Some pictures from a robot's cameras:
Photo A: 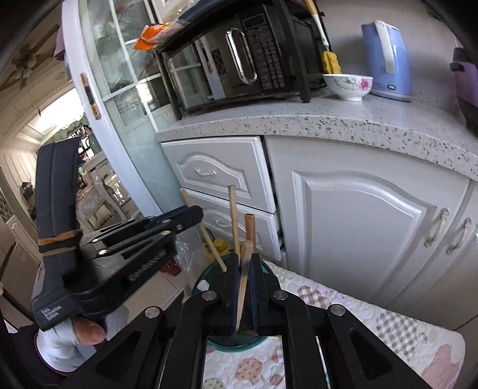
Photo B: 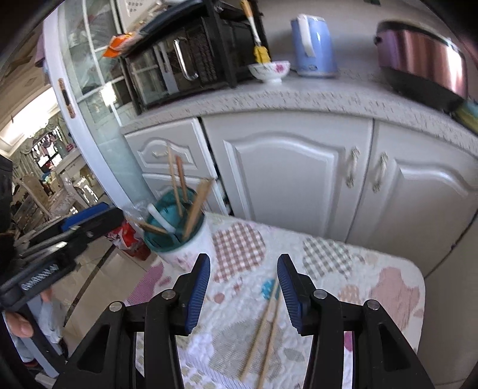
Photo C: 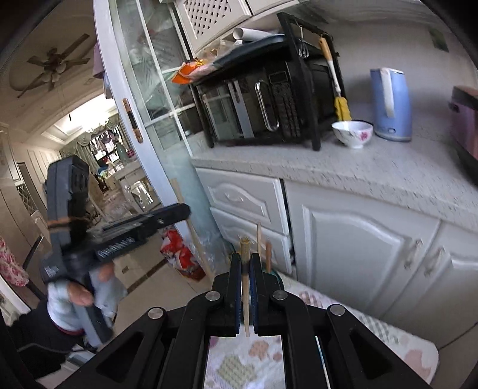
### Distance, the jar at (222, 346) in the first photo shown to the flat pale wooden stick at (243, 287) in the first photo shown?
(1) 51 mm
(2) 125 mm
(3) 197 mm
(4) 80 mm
(2) 125 mm

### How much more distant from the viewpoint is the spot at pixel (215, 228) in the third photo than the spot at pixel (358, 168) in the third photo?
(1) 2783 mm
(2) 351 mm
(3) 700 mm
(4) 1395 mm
(3) 700 mm

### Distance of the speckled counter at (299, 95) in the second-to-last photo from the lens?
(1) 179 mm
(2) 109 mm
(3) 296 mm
(3) 296 mm

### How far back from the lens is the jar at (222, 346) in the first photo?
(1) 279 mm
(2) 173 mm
(2) 173 mm

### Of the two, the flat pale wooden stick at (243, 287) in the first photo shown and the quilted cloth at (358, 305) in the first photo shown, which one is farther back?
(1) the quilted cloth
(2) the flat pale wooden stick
(1) the quilted cloth

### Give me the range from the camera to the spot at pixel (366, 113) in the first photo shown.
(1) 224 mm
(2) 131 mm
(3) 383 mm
(1) 224 mm

